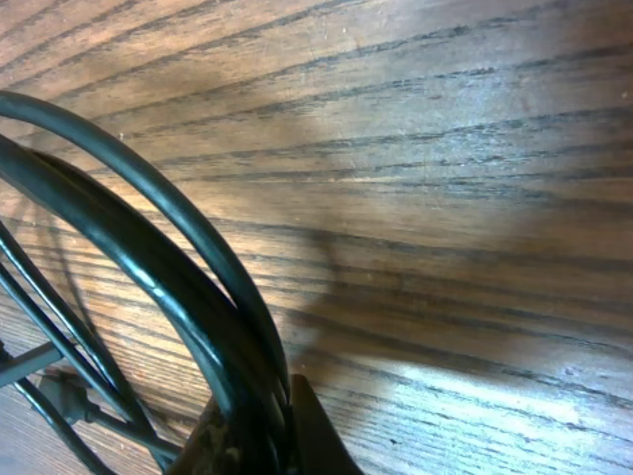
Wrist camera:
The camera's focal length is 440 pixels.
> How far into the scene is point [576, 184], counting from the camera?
I'd say 2.8 in.
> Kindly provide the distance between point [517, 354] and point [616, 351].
It's about 0.6 in.
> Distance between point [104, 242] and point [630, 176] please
They're about 3.1 in apart.
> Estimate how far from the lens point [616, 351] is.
Maybe 3.1 in.
